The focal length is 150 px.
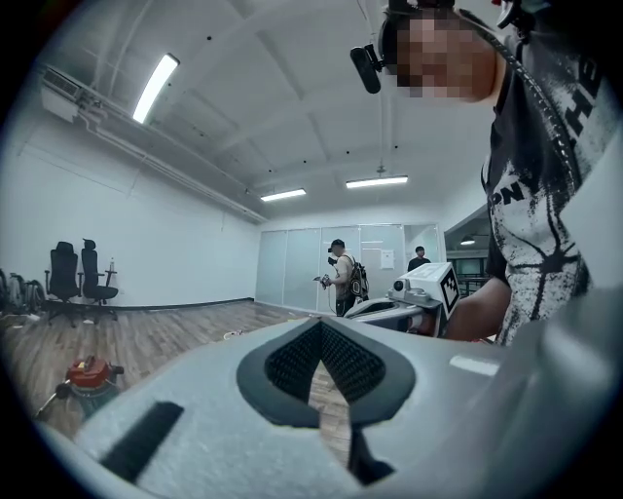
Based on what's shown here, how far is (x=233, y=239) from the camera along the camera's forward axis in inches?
156.42

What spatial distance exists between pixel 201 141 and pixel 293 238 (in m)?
3.46

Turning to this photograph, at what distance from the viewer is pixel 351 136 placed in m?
2.48

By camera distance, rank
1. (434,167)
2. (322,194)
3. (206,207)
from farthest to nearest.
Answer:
(322,194) → (206,207) → (434,167)

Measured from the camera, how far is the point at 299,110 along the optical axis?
199.5cm

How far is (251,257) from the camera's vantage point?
14.991 ft

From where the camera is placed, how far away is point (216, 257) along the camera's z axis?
3.47 metres

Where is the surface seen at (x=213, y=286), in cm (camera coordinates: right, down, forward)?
(-267.5, 103.6, 332.3)

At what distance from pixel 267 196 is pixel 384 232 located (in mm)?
3012

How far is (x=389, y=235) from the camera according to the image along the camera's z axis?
11.143 feet

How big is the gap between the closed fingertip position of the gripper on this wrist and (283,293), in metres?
4.30

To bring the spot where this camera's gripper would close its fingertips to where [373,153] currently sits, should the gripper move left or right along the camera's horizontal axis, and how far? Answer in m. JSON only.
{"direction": "right", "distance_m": 1.256}

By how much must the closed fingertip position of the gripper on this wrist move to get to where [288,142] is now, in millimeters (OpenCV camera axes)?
(-590, -2287, 2628)

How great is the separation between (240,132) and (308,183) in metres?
2.15

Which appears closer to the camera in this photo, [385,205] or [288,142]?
[288,142]

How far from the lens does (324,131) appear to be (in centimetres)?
241.3

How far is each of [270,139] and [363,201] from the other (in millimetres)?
2748

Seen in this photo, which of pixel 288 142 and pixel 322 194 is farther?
pixel 322 194

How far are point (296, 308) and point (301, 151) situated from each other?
156.73 inches

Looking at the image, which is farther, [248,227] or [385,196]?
[248,227]

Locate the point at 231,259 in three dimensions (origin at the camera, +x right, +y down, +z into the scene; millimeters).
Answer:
(-2445, 380, 3889)

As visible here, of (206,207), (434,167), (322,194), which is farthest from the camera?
(322,194)

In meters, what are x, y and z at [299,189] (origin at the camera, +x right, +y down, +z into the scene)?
(-0.358, -1.250, 3.072)

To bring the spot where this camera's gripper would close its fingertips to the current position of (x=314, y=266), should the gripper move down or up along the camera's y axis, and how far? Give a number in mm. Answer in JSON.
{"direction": "down", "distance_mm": 485}

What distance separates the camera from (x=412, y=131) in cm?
205.4

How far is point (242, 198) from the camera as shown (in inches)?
155.21

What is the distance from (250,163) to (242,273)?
3.18 m
